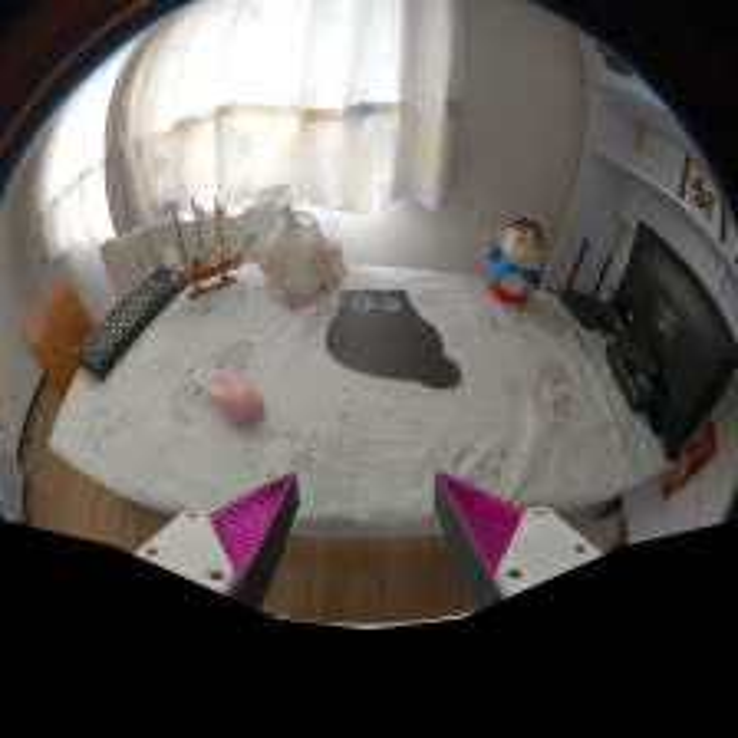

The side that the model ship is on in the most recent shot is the left.
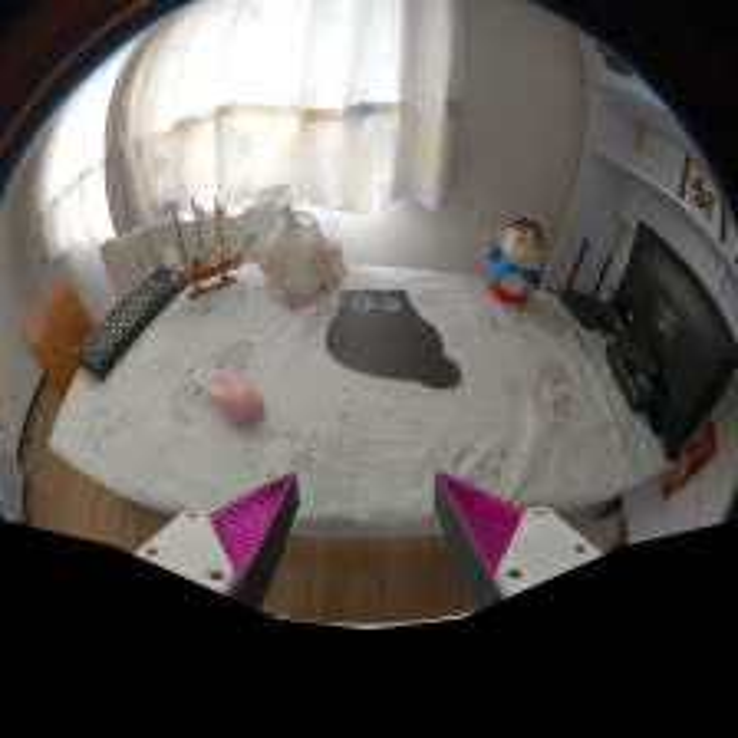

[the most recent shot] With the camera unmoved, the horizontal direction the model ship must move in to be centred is right.
